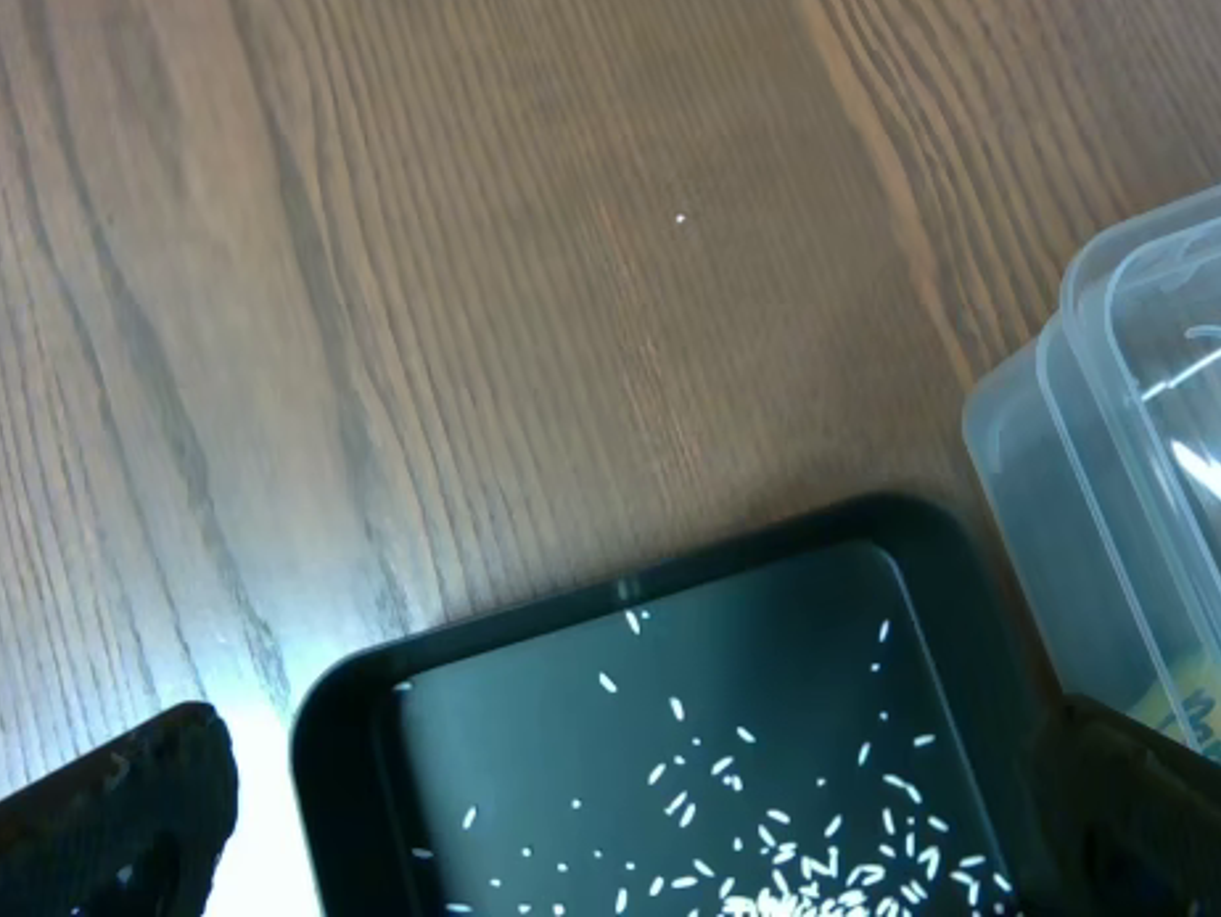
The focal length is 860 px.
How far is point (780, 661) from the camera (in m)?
0.26
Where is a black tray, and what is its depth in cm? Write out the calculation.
Location: (469, 720)
Opposite edges: (302, 711), (1039, 704)
Span in the image = sqrt((1039 - 302)^2 + (711 - 704)^2) = 737 px
Physical span ≈ 20.5 cm
Depth = focal length * physical span / span in the image = 860 * 20.5 / 737 = 23.9 cm
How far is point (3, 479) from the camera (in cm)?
27.3
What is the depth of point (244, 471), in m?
0.27
